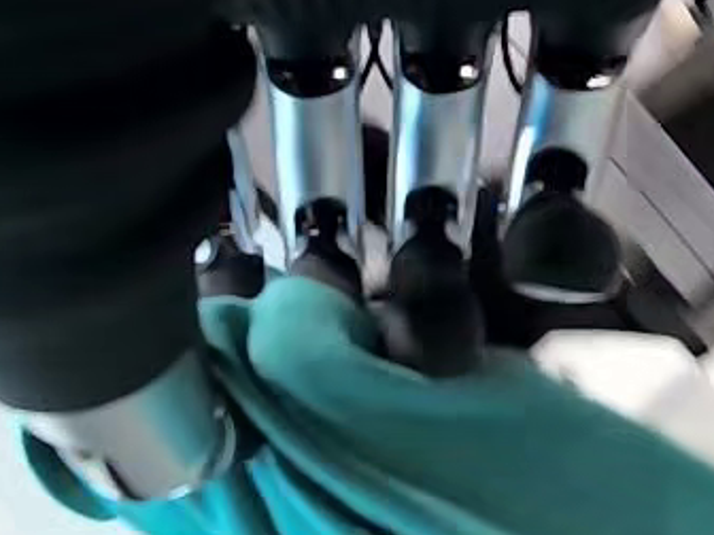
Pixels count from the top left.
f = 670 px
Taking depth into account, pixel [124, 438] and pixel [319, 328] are 38 mm apart.
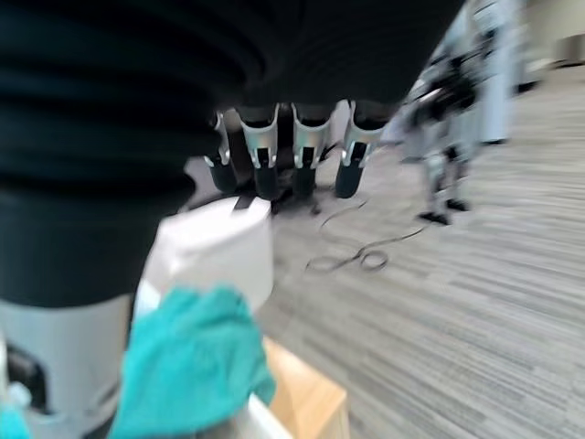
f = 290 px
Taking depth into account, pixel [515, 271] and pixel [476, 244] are 177 mm apart.
